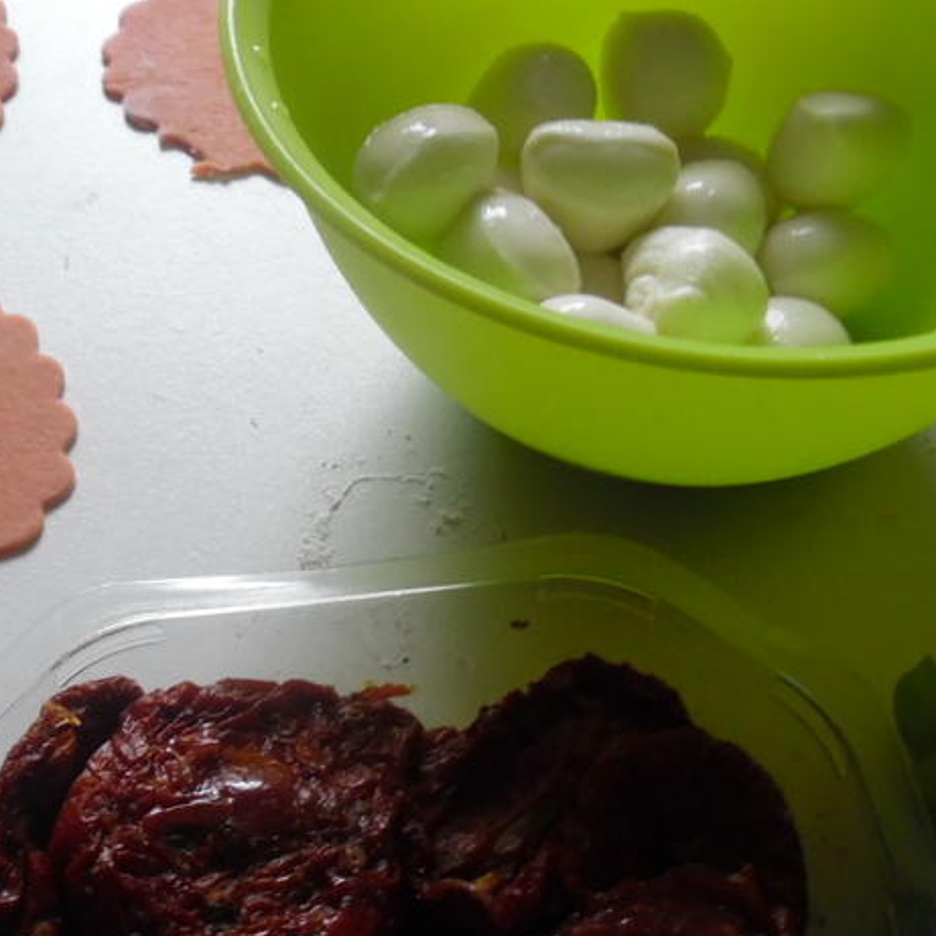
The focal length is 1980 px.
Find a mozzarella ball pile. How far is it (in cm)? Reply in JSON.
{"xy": [646, 191], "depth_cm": 30.0}
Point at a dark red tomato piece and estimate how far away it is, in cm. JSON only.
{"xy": [19, 918], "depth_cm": 24.9}
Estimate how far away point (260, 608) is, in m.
0.284
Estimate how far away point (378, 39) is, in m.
0.316
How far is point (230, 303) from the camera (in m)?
0.347
